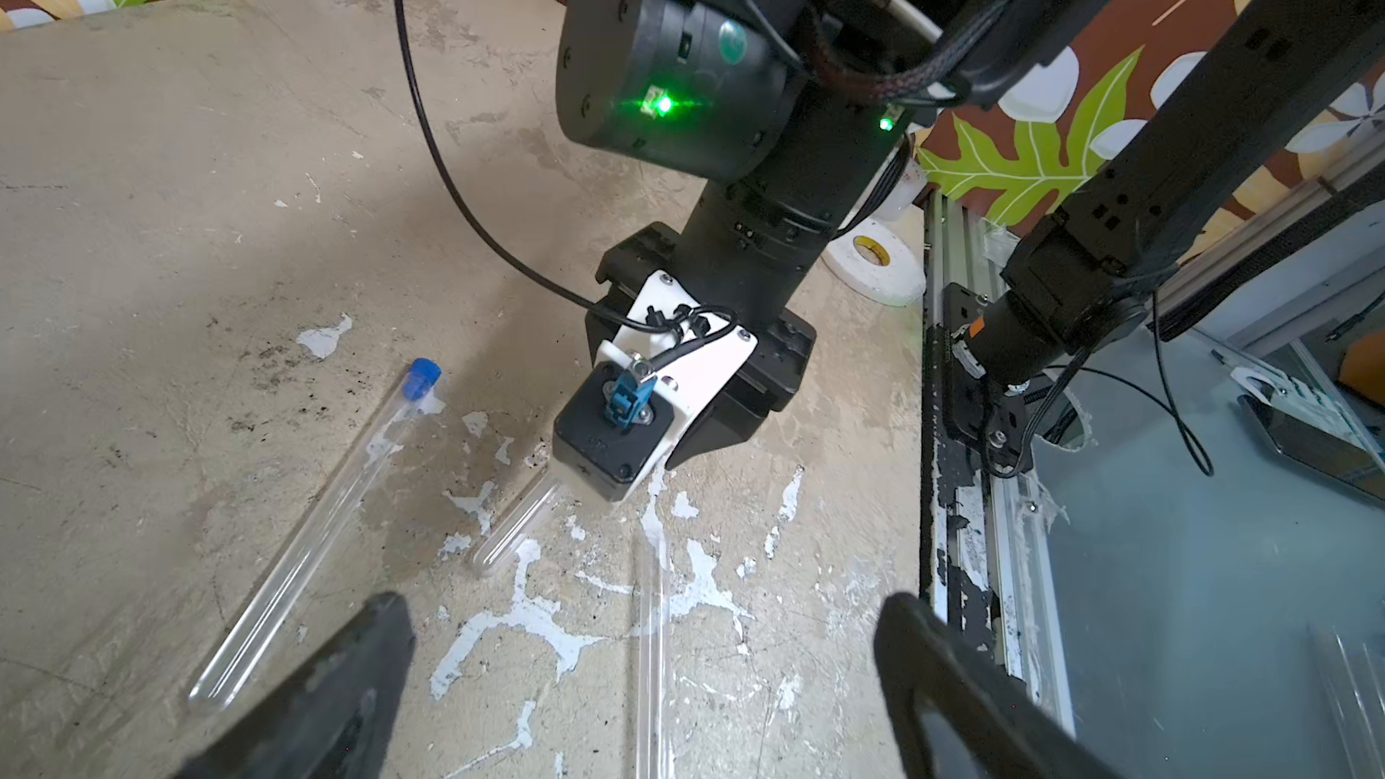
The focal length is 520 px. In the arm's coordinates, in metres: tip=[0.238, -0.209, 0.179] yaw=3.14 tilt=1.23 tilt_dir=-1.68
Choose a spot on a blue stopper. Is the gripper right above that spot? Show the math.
Blue stopper: pixel (422, 377)
Spot straight below the gripper: (531, 747)
Error right in the image ≈ -0.083 m
Error up in the image ≈ 0.149 m
Image right, in the arm's axes = (cos(yaw), sin(yaw)) = (cos(3.14), sin(3.14)) = (-1.000, 0.002)
Image up, in the arm's axes = (-sin(yaw), cos(yaw)) = (-0.002, -1.000)
Move = error right × image right + error up × image up = -0.083 × (-1.000, 0.002) + 0.149 × (-0.002, -1.000) = (0.083, -0.149) m
New position = tip + move = (0.238, -0.209) + (0.083, -0.149) = (0.321, -0.358) m
Distance to move = √(0.083² + (-0.149)²) = 0.171 m
Lined up (within 0.02 m)? 0.171 ≥ 0.02, so no
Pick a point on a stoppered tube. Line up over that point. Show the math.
Stoppered tube: pixel (311, 539)
Spot straight below the gripper: (531, 747)
Error right in the image ≈ -0.109 m
Error up in the image ≈ 0.068 m
Image right, in the arm's axes = (cos(yaw), sin(yaw)) = (cos(3.14), sin(3.14)) = (-1.000, 0.002)
Image up, in the arm's axes = (-sin(yaw), cos(yaw)) = (-0.002, -1.000)
Move = error right × image right + error up × image up = -0.109 × (-1.000, 0.002) + 0.068 × (-0.002, -1.000) = (0.109, -0.068) m
New position = tip + move = (0.238, -0.209) + (0.109, -0.068) = (0.347, -0.277) m
Distance to move = √(0.109² + (-0.068)²) = 0.128 m
Lined up before moving (within 0.02 m)? 0.128 ≥ 0.02, so no
